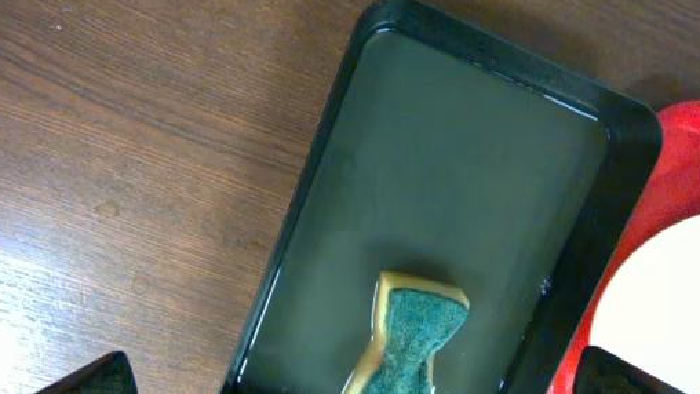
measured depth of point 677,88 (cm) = 29
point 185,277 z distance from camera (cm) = 28
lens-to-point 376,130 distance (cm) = 28
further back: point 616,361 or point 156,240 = point 156,240
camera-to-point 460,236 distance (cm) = 29
